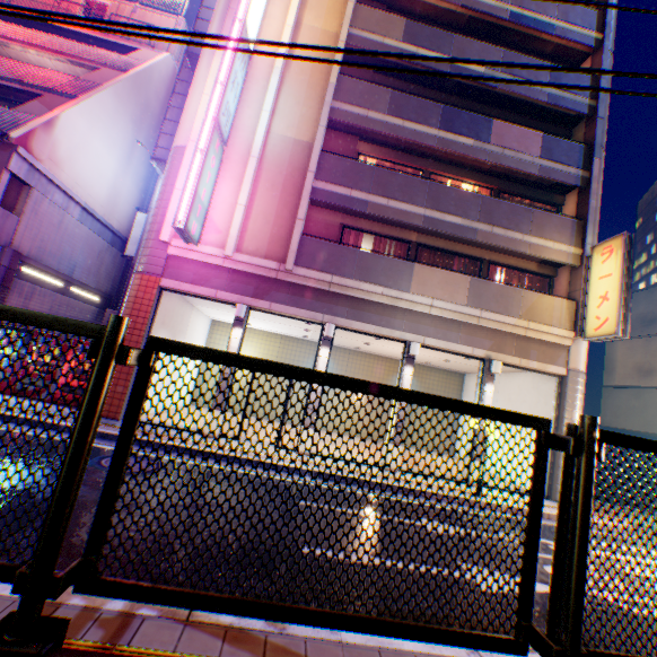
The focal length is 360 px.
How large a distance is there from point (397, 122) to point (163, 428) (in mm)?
13026

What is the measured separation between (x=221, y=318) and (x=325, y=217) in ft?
25.3

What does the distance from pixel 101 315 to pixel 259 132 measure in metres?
11.5

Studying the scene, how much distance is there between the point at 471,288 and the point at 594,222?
592cm

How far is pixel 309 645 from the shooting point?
3.15 metres

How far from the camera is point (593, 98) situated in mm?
14004

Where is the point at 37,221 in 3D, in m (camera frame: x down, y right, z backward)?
(-3.58, -9.72, -12.37)

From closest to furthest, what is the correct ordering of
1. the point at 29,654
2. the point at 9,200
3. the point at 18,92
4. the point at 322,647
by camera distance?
the point at 29,654 → the point at 322,647 → the point at 9,200 → the point at 18,92

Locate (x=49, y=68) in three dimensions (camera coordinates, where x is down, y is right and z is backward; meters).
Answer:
(-11.76, -12.60, -16.64)

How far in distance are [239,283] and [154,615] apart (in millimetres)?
9621

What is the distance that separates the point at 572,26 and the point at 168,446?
2141cm

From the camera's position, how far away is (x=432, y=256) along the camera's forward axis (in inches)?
561

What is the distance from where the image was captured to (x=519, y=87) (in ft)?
45.0

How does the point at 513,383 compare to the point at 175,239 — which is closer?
the point at 175,239

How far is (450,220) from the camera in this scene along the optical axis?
12.7m

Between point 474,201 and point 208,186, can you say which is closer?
point 208,186

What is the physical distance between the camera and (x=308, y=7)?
13.5m

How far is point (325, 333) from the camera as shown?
11.5 m

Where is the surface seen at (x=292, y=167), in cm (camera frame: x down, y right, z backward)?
(-558, -122, -1253)

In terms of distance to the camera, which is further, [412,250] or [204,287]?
[412,250]

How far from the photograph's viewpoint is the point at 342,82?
42.6 feet

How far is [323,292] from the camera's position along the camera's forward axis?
1206 centimetres

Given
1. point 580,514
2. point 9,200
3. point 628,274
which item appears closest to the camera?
point 580,514
